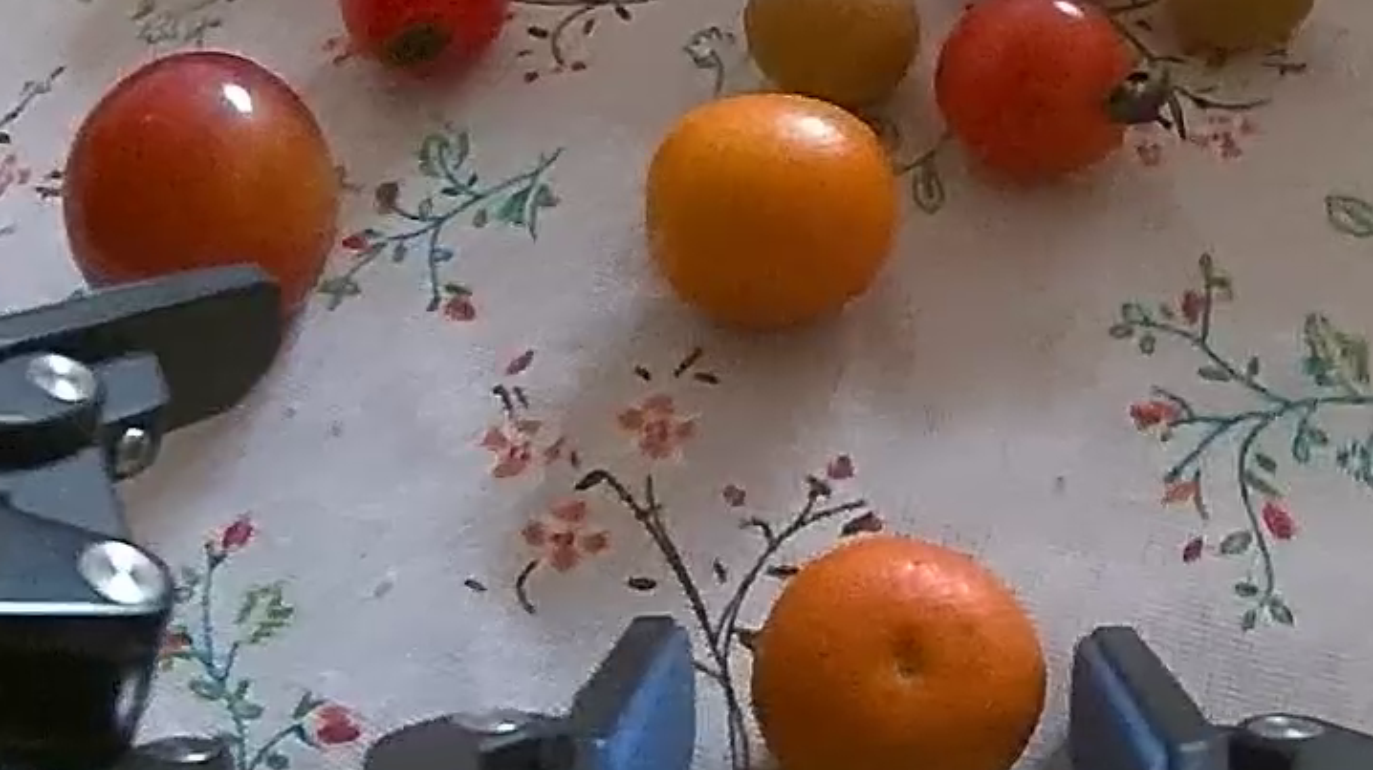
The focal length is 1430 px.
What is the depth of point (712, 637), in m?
0.175
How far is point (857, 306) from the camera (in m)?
0.205
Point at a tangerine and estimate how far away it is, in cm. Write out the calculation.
Position in the image: (897, 677)
Endpoints: (753, 661), (1045, 703)
Span in pixels = √((1045 - 753)² + (703 - 661)²) = 295 px
Real span ≈ 3.2 cm
Depth = focal length · real span / span in pixels = 1430 · 3.2 / 295 = 15.5 cm
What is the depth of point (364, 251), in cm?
21.4
